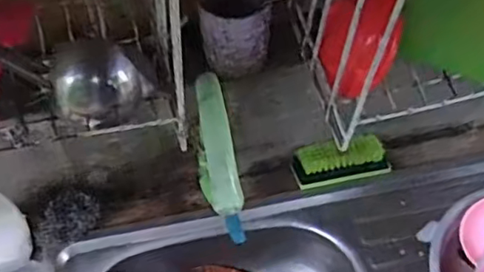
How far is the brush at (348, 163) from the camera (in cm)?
82.1
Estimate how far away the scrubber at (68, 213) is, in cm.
78.2
